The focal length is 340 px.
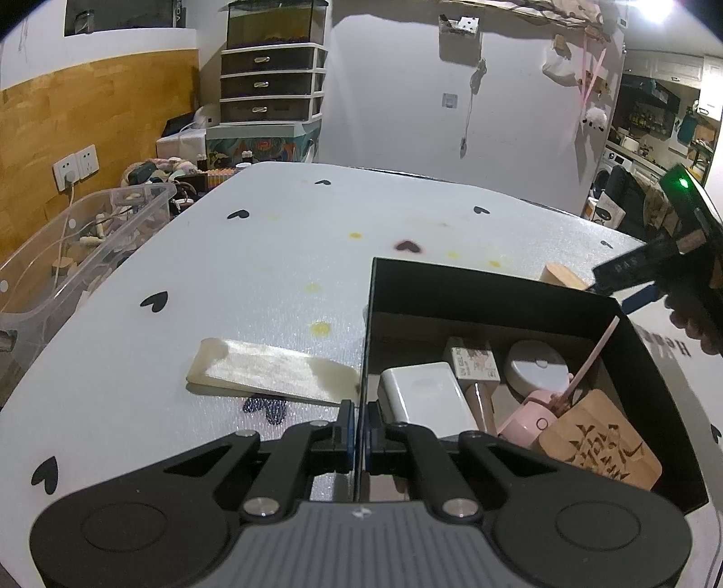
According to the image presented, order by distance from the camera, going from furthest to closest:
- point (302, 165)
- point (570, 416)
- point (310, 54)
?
point (310, 54)
point (302, 165)
point (570, 416)

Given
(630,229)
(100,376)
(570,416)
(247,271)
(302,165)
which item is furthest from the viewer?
(630,229)

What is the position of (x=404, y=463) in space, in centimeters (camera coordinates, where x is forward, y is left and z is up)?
(9.0, -1.2, -3.8)

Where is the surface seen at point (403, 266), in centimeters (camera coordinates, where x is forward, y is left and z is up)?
(21.1, -2.8, 4.0)

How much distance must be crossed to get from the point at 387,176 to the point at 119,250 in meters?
0.447

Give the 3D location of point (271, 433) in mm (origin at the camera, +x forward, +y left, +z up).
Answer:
(190, 53, -61)

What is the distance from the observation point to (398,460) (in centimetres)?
9.1

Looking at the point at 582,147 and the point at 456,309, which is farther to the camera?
the point at 582,147

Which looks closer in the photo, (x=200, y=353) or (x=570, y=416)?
(x=570, y=416)

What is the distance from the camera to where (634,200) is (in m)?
0.903

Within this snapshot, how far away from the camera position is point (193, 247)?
33.8 cm

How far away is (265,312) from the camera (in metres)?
0.268

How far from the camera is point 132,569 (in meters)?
0.035

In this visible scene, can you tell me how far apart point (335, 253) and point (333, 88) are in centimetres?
106.5

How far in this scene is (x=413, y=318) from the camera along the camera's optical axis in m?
0.238

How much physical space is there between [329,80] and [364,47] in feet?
0.615

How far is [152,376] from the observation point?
8.21 inches

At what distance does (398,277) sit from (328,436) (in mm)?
139

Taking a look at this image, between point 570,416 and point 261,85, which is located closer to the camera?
point 570,416

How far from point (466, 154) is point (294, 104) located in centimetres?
65.7

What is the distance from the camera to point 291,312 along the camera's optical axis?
0.270m

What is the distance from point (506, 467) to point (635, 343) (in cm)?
19.7

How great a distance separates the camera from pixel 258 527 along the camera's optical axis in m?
0.052
